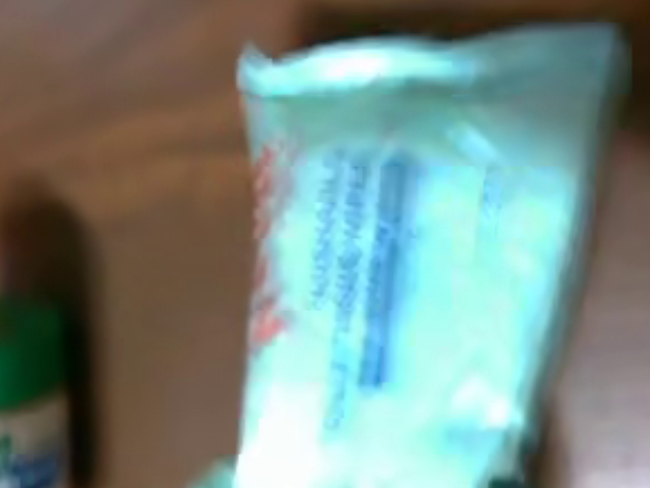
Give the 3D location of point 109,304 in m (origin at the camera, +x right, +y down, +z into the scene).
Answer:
(-0.074, 0.021, 0.247)

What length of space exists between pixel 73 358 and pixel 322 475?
12.6 centimetres

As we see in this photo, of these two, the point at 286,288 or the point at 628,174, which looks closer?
the point at 628,174

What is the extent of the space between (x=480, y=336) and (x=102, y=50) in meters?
0.153

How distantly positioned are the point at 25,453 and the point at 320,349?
120 millimetres

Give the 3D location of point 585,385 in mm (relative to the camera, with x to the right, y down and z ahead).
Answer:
(56, 30, 156)

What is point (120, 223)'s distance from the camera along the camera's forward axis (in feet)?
0.784

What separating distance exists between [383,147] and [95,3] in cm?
12.6

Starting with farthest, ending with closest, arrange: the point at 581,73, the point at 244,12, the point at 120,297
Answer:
the point at 120,297 > the point at 244,12 > the point at 581,73

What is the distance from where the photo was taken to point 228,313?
0.215 meters

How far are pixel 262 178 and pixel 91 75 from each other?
0.092 meters

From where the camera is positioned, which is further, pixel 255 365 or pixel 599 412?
pixel 255 365

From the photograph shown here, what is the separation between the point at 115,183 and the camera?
0.237 m

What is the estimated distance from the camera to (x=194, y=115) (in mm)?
214

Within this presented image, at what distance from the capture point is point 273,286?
0.178m

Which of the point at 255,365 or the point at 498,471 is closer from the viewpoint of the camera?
the point at 498,471

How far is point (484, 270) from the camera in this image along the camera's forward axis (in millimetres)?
157

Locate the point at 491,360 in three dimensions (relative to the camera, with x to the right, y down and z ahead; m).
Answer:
(0.036, 0.026, 0.159)

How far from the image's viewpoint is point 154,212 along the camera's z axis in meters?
0.229

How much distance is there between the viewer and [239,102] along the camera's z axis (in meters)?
0.203

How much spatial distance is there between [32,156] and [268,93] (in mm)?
126

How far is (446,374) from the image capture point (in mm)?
163

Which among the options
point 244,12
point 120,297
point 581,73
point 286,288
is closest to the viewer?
point 581,73
